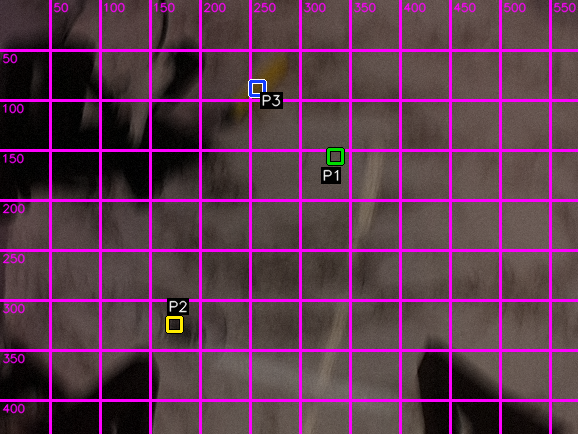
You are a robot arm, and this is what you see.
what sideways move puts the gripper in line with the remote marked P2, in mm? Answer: 123 left
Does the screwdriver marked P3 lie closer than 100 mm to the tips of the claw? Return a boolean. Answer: false
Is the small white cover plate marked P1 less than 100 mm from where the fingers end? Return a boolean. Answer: false
